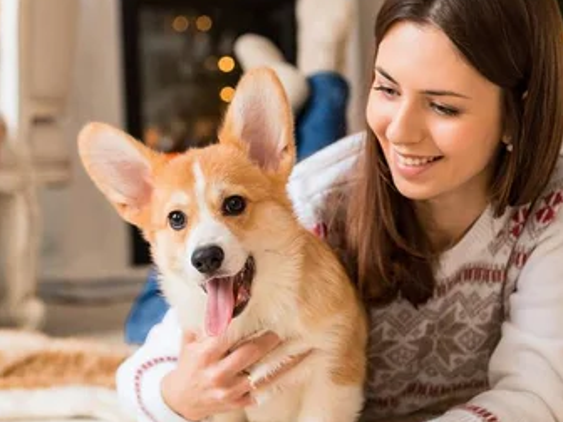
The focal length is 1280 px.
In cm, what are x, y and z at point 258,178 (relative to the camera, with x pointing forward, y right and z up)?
(134, -2, 3)

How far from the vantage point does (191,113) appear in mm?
4339

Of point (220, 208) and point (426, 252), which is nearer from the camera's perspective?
point (220, 208)

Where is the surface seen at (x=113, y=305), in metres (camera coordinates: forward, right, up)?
(3.74, -0.49, -0.28)

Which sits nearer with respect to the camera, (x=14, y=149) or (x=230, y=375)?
(x=230, y=375)

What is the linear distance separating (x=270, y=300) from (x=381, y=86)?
280mm

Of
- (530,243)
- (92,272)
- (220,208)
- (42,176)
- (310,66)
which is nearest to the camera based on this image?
(220,208)

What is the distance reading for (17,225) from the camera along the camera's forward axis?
297 centimetres

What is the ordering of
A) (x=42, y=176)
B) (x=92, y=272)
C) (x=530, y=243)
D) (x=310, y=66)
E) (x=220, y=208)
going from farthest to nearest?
(x=92, y=272) > (x=42, y=176) > (x=310, y=66) > (x=530, y=243) > (x=220, y=208)

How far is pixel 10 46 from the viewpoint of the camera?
2.94 meters

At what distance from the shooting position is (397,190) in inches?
58.5

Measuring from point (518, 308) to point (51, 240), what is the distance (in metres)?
2.86

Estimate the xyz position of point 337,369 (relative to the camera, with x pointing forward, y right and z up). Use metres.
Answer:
(1.38, 0.06, -0.17)

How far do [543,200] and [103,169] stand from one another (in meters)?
0.52

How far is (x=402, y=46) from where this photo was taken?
140 cm

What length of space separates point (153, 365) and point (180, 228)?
0.97 feet

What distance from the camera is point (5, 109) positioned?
9.64 ft

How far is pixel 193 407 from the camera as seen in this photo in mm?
1426

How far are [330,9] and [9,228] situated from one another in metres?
0.94

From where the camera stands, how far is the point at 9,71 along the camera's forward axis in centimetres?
294

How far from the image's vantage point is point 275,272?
1331mm

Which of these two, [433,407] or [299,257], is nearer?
[299,257]

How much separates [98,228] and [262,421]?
279cm
